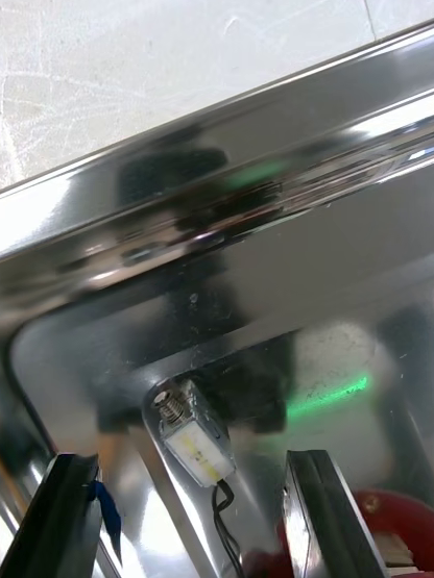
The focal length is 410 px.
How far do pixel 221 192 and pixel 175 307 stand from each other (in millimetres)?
38

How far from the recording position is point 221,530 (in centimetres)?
13.1

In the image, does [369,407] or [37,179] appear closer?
[37,179]

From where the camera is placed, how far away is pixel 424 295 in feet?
0.39

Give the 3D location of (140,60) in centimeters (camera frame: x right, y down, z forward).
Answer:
(-1.9, -5.5, 9.6)

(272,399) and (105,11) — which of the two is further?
(272,399)

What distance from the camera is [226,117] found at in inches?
2.81

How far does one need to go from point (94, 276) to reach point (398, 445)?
104 millimetres

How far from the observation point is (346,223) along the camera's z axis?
0.11 m

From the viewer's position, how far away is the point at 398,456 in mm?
130

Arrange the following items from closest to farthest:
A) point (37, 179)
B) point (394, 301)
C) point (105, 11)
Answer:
point (37, 179), point (105, 11), point (394, 301)

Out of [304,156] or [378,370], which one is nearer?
[304,156]

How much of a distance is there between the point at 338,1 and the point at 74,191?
7.9 cm

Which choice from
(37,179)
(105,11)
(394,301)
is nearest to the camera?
(37,179)

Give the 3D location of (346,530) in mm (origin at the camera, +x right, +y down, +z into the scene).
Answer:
(24, 45, 78)

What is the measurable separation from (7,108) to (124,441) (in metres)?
0.10

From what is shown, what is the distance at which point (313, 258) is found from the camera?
0.11m

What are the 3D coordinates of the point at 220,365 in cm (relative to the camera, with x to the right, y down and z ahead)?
(0.1, 2.1, 11.7)

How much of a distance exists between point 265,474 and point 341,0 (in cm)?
13.1

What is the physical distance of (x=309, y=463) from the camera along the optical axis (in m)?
0.10

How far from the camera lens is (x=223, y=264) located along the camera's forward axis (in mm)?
109

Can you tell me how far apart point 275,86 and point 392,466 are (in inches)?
4.62

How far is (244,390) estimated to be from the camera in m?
0.12
